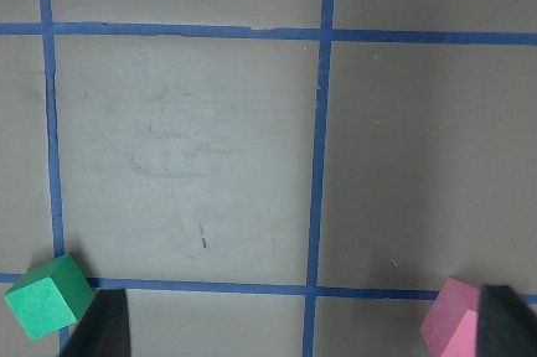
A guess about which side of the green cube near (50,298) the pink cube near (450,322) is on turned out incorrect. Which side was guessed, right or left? Left.
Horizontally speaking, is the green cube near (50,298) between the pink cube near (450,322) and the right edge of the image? No.
